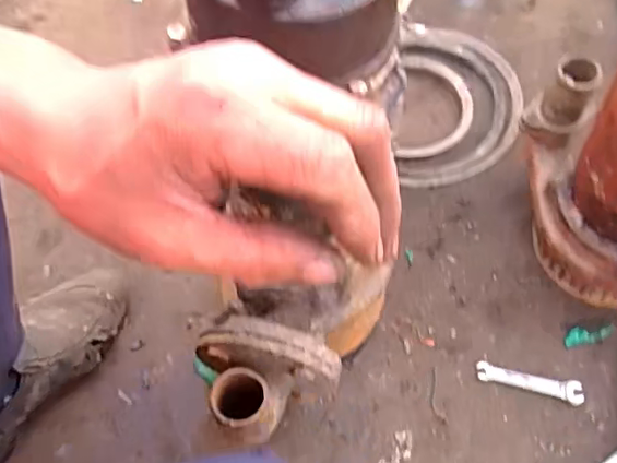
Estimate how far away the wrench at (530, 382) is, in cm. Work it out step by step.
Opposite edges: (476, 372), (585, 396)
Real size across the line of sight ≈ 12.6 cm
Apparent size = √((585 − 476)² + (396 − 372)²) = 112 px
Focal length ≈ 640 px
Distance = focal length × real size ÷ apparent size = 640 × 12.6 ÷ 112 = 72.0 cm
